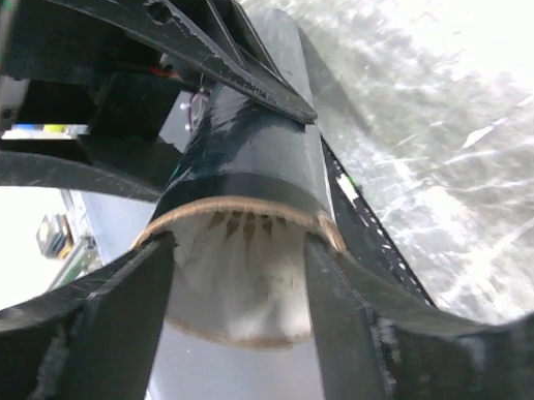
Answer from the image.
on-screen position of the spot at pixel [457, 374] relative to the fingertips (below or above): below
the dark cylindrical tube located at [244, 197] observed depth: 11 centimeters
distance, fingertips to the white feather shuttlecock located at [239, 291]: 2 centimeters
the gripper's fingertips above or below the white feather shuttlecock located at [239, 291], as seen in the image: above
